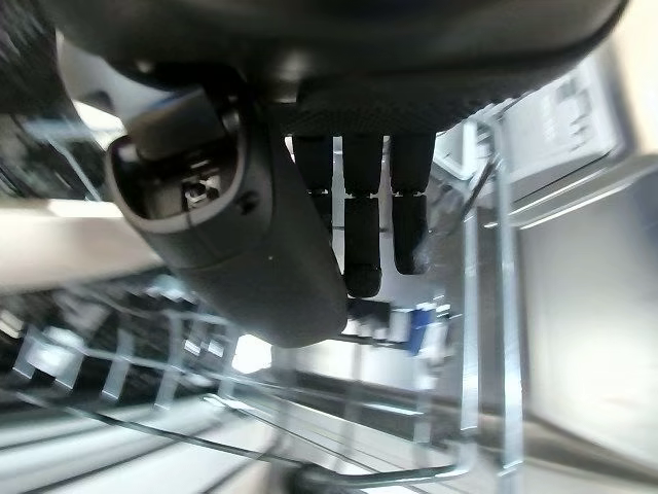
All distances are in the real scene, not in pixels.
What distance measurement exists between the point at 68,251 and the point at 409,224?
0.18m

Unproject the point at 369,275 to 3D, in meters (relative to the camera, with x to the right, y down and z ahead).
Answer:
(0.019, 0.008, 0.138)

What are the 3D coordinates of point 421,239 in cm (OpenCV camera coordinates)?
(4.0, -0.8, 13.4)

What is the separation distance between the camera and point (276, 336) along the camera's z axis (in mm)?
97

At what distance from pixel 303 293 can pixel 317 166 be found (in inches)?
2.44

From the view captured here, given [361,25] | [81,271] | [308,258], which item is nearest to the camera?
[361,25]

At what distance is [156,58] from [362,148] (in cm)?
8.6

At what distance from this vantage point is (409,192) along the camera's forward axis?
0.13 m

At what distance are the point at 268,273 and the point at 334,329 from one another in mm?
55

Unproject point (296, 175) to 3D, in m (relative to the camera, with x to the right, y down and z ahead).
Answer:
(-0.007, -0.018, 0.070)

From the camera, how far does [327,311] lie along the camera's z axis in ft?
0.33

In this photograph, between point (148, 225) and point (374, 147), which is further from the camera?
point (374, 147)

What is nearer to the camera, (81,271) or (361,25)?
(361,25)

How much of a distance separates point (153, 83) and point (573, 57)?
0.226 ft

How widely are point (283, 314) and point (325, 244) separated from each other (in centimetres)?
2.3

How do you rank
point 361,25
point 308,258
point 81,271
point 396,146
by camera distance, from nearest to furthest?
point 361,25 < point 308,258 < point 396,146 < point 81,271

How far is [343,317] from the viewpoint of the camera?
11.7 centimetres

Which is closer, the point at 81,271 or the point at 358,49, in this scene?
the point at 358,49

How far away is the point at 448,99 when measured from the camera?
0.213 ft

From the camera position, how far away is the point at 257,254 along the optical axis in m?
0.06

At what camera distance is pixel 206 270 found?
0.06 m

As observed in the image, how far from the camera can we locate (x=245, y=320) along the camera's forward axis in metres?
0.08

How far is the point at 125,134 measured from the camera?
0.177 feet
